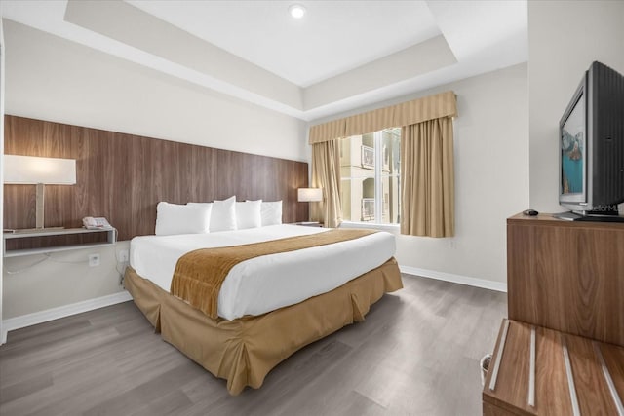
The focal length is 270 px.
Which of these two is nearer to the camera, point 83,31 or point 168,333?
point 168,333

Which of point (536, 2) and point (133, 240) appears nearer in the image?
point (536, 2)

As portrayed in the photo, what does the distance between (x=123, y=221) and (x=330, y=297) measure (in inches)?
92.6

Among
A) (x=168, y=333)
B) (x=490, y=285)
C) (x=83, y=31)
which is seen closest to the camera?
(x=168, y=333)

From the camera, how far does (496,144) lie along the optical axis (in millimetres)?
3121

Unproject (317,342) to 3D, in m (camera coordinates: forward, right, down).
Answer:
(2.00, 0.04, 1.02)

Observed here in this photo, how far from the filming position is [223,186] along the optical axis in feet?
12.2

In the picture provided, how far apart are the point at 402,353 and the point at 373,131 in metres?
3.12

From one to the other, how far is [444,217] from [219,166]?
3077 millimetres

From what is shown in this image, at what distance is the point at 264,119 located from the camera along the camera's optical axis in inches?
171

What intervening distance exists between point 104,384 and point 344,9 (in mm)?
3539

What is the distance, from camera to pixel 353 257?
2.23 meters

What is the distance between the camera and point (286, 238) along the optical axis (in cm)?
260

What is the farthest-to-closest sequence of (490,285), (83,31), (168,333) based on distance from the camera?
(490,285)
(83,31)
(168,333)

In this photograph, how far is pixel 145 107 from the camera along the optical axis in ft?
9.95

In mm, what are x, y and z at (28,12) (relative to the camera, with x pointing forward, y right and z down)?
(2162, -2308, -1597)

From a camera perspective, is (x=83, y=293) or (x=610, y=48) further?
(x=83, y=293)

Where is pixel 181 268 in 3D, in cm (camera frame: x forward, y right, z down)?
(183, -90, 42)

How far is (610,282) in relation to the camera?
87 centimetres

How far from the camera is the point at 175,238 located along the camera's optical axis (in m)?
2.69

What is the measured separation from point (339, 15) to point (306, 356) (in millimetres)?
3129

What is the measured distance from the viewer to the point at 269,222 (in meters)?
4.10

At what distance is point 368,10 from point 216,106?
7.30ft
